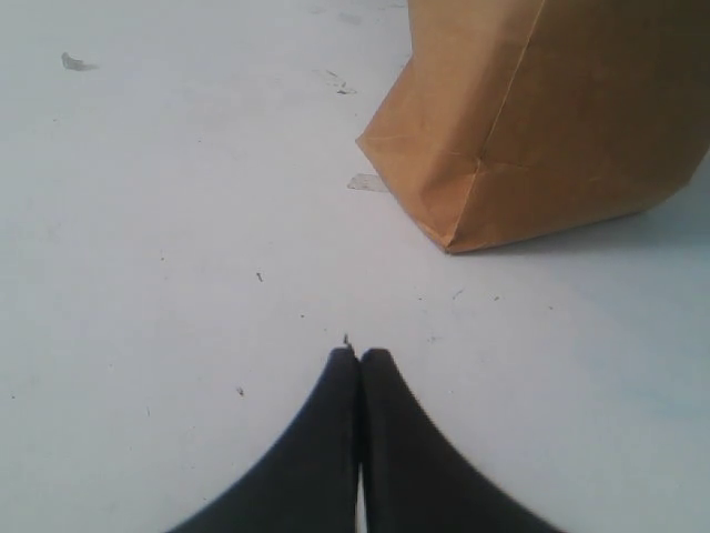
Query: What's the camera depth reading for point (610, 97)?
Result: Approx. 12.3 in
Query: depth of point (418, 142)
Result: Approx. 14.3 in
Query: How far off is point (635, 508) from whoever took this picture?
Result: Approx. 9.9 in
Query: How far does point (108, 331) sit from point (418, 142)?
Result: Approx. 8.6 in
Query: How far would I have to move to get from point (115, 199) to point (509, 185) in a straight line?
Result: Approx. 9.5 in
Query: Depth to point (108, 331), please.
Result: Approx. 10.6 in
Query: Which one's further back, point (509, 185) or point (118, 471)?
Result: Point (509, 185)
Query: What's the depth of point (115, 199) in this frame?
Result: Approx. 13.4 in
